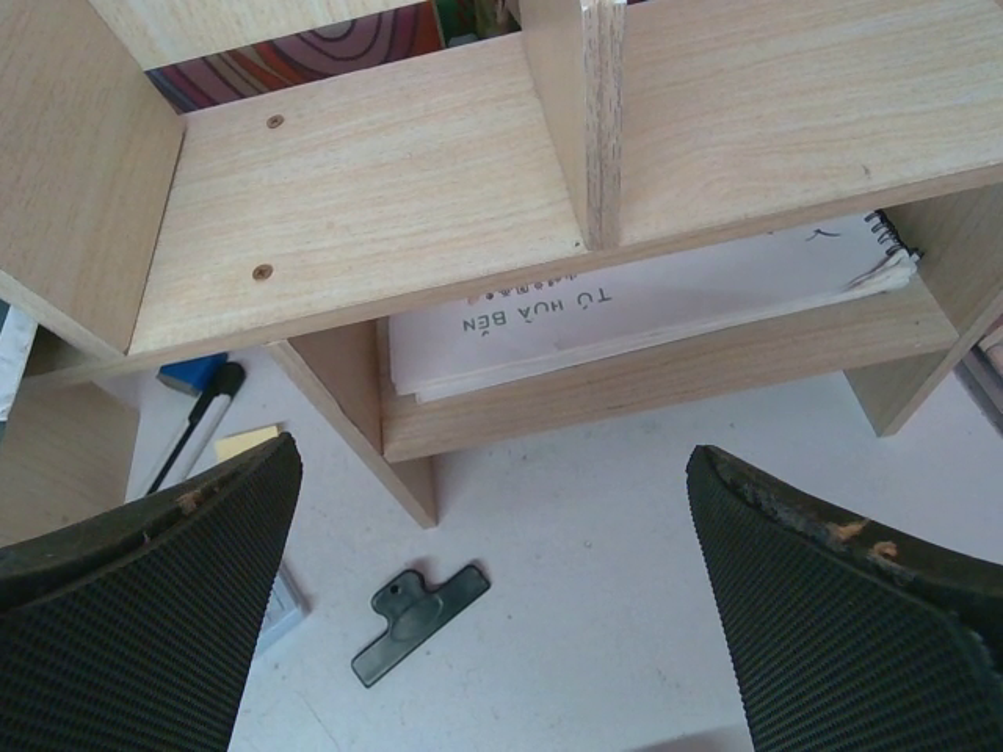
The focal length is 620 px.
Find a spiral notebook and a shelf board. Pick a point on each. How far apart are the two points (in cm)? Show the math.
Spiral notebook: at (506, 336), depth ≈ 34.6 cm
Shelf board: at (894, 325), depth ≈ 32.8 cm
Gap across the image ≈ 20.6 cm
Depth gap = 34.6 - 32.8 = 1.8 cm
Total distance = √(gap across the image² + depth gap²) = √(20.6² + 1.8²) = 20.7 cm
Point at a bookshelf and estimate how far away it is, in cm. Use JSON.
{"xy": [729, 118], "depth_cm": 24.5}
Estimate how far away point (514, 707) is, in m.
0.376
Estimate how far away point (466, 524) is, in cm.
43.9
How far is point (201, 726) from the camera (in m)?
0.102
